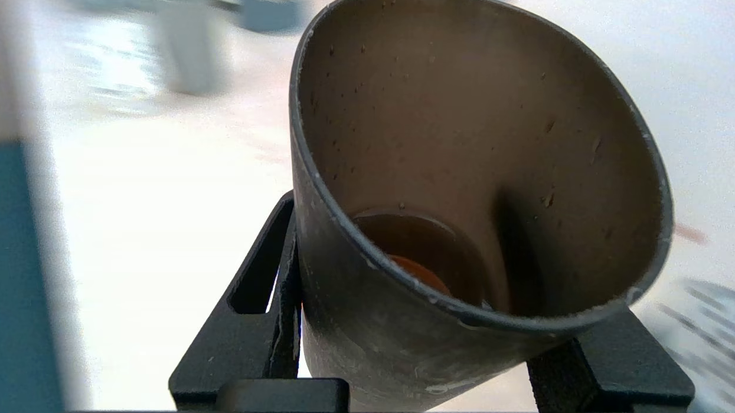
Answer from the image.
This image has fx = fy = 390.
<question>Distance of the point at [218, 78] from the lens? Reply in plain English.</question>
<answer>The distance from the camera to the point at [218, 78] is 485 mm.</answer>
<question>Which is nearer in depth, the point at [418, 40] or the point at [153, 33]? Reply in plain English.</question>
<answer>Comparing the point at [418, 40] with the point at [153, 33], the nearer to the camera is the point at [418, 40].</answer>
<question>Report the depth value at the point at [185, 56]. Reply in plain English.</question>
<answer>The point at [185, 56] sits 460 mm from the camera.</answer>
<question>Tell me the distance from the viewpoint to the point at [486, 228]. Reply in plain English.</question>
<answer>The camera sees the point at [486, 228] at a depth of 106 mm.</answer>
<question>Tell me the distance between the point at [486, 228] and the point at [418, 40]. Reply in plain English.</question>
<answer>Taking depth into account, the point at [486, 228] and the point at [418, 40] are 52 mm apart.</answer>
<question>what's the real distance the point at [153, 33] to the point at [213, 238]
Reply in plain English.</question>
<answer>The straight-line distance between the point at [153, 33] and the point at [213, 238] is 257 mm.</answer>
